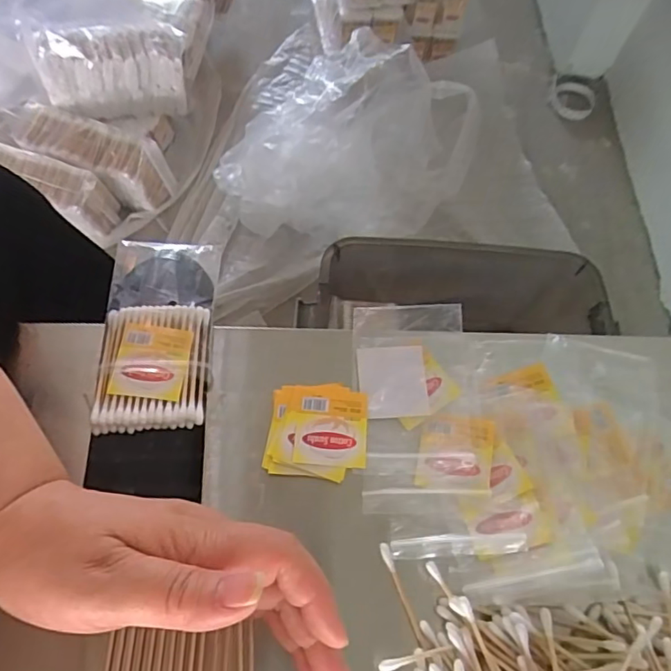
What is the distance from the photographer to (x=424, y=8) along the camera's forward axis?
98.6 centimetres

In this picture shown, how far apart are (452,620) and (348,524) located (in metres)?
0.067

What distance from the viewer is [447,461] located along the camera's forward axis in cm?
29.0

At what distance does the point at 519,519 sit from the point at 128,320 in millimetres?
243

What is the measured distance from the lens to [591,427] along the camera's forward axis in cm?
30.4

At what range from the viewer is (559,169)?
39.79 inches

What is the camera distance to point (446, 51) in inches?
41.66

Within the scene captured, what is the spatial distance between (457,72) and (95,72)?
25.64 inches

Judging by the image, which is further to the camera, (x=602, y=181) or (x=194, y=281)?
(x=602, y=181)

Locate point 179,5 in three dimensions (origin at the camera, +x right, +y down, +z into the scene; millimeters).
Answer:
(-271, -574, 928)

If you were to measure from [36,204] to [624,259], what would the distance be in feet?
2.998

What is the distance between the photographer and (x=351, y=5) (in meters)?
0.918

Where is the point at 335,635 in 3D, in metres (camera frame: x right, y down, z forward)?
(0.000, 0.119, 0.212)

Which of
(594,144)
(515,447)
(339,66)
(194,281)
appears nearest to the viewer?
(515,447)

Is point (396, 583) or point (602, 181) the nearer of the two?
point (396, 583)

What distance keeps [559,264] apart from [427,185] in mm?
267

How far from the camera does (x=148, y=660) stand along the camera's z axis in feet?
0.813

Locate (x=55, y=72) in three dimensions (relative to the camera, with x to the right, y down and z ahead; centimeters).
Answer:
(-41.0, -38.5, 78.3)

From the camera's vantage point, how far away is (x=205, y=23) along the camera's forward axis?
93.7 cm

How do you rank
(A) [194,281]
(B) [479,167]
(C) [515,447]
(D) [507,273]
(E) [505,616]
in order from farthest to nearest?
(B) [479,167] > (D) [507,273] > (A) [194,281] > (C) [515,447] > (E) [505,616]

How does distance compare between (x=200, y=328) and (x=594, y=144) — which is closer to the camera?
(x=200, y=328)

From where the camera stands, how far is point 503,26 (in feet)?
3.975

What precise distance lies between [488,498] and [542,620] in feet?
0.195
